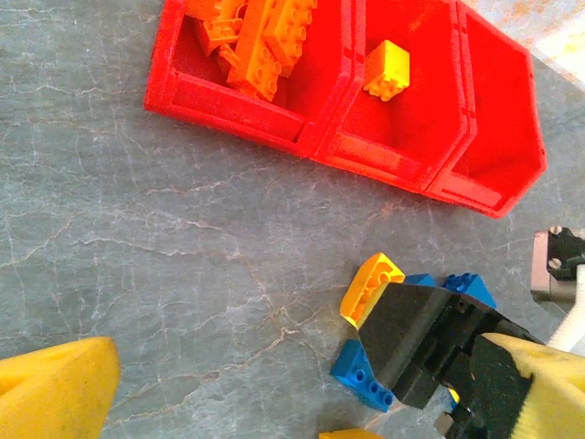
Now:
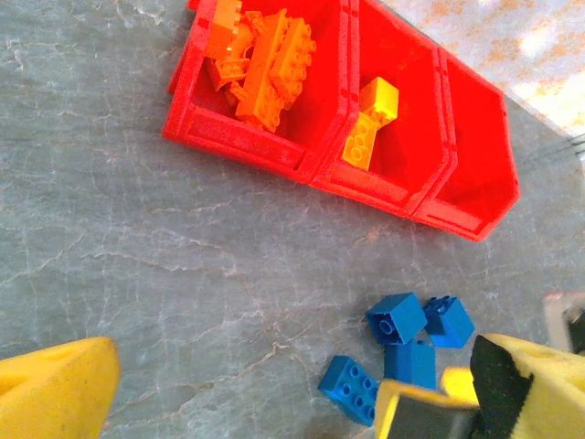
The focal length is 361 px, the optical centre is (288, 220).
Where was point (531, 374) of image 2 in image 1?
on the gripper
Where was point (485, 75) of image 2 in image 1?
[508, 31]
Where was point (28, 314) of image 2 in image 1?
[16, 307]
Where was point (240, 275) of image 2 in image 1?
[244, 258]
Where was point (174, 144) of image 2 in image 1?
[166, 119]
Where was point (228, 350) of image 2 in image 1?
[233, 338]
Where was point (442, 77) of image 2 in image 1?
[461, 35]
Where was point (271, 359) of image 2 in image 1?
[280, 346]
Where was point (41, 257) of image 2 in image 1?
[26, 246]
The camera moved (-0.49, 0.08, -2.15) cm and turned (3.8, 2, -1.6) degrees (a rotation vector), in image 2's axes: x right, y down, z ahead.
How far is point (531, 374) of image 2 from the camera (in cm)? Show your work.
Match in image 1: it moves with the camera, so can't triangulate
Depth by eye ~ 7.0 cm
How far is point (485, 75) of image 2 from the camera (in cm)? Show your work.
Match in image 1: (508, 31)
Lens distortion: small
With the camera's turn undone = (508, 31) rotated by (-3.8, -2, 1.6) degrees = (489, 70)
Disparity in y = 70 - 75 = -5 px, too small to triangulate
Depth by eye ~ 63.0 cm
